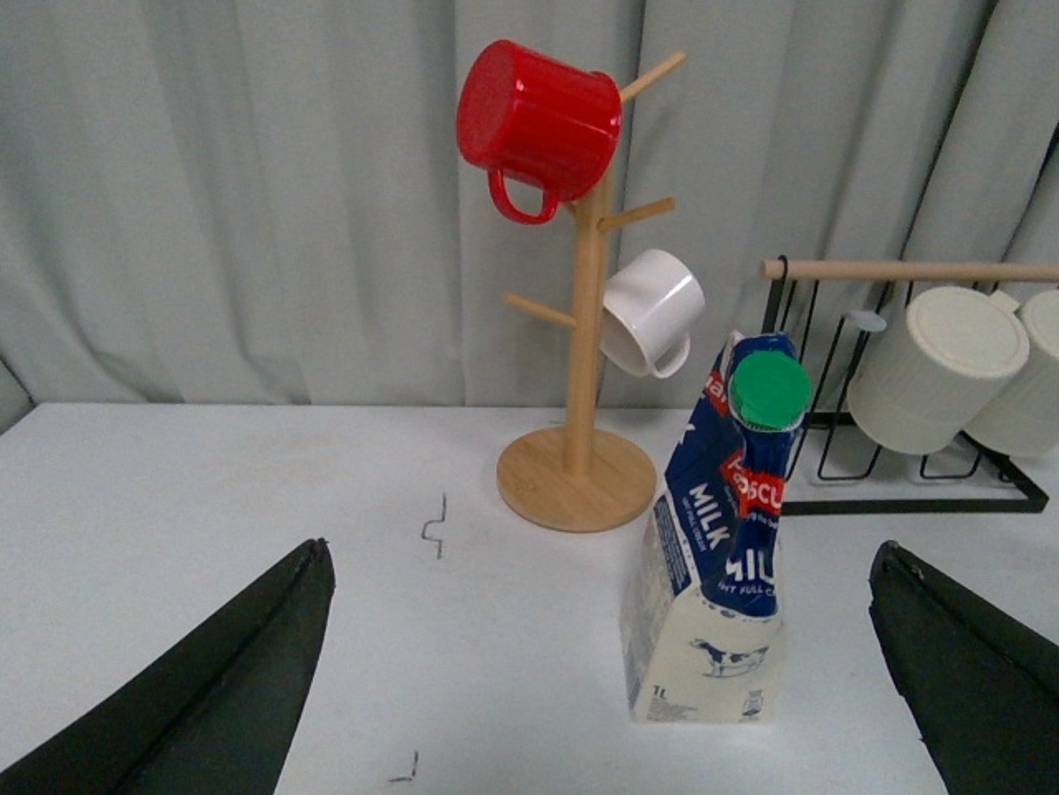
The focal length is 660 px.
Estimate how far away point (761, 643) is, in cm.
28.7
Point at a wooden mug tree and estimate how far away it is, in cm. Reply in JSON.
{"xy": [575, 479], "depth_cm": 51.4}
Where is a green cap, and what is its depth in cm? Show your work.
Position in the image: (770, 390)
Opposite edges: (730, 390), (809, 390)
Apparent size = 809 - 730 = 79 px
Real size ≈ 3.0 cm
Depth = focal length * real size / apparent size = 660 * 3.0 / 79 = 25.1 cm
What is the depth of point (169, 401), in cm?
62.6
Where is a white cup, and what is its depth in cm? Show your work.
Position in the image: (652, 298)
Opposite edges: (629, 371), (669, 254)
Apparent size = sqrt((669 - 629)^2 + (371 - 254)^2) = 124 px
Real size ≈ 9.0 cm
Depth = focal length * real size / apparent size = 660 * 9.0 / 124 = 47.9 cm
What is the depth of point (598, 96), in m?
0.355
